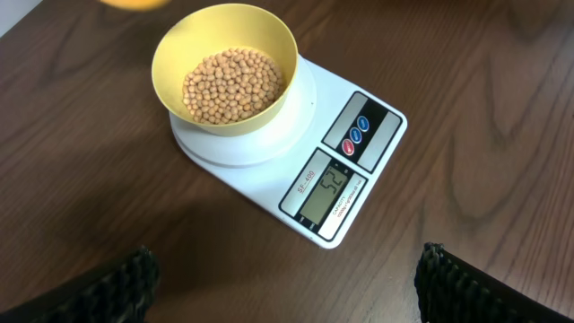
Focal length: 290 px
I need to point straight at the pale yellow bowl at column 231, row 25. How much left/right, how much up/down? (in centimetres)
=> Left: 5.2 cm and up: 6.7 cm.
Check whether the white scale at column 303, row 165 sits less than 20 cm away from the jaw tips.
=> Yes.
What's the depth to the pale yellow bowl at column 231, row 25? (in centimetres)
=> 26.4 cm.
